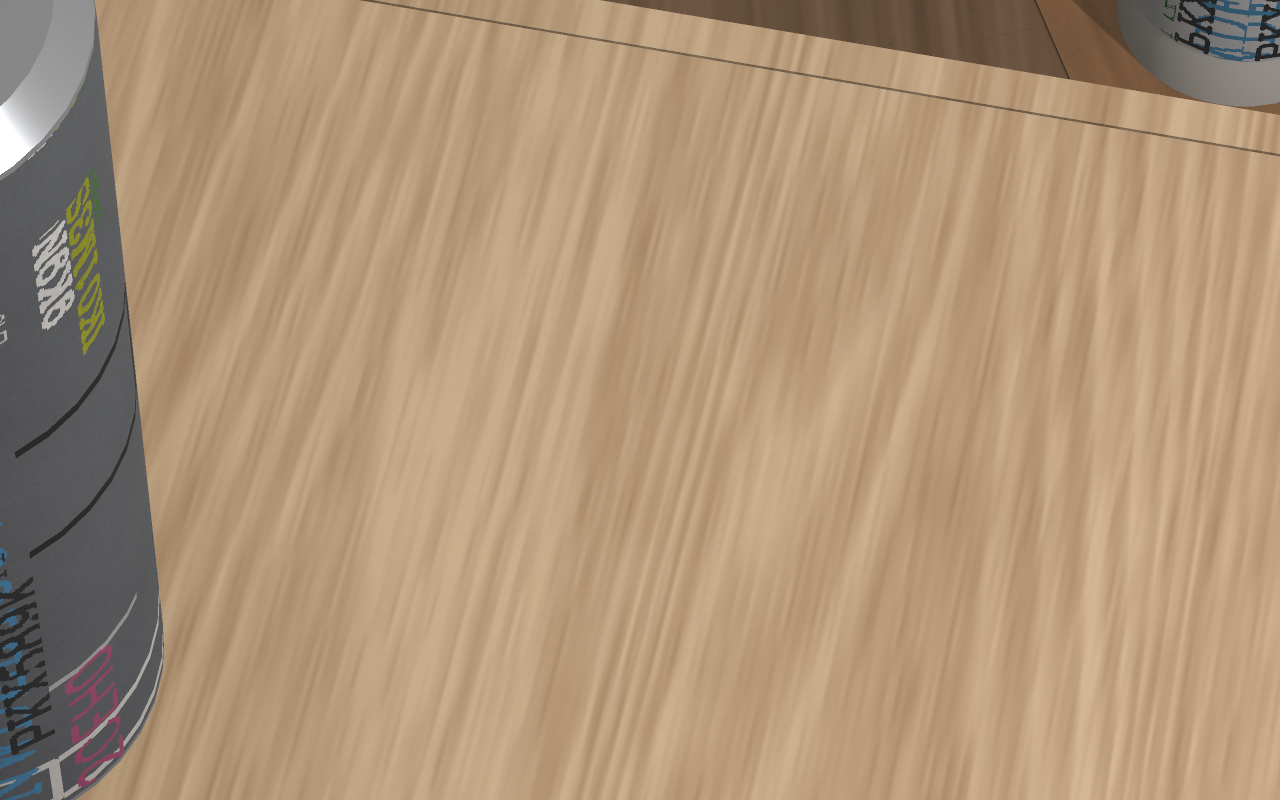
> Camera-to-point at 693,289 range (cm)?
71.8
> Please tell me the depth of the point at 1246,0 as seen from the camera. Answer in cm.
109.7
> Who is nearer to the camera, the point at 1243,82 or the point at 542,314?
point at 542,314
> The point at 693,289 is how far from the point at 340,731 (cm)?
8.2
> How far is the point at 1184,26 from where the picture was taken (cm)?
111.0
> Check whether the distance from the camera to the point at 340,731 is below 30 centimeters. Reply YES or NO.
NO.
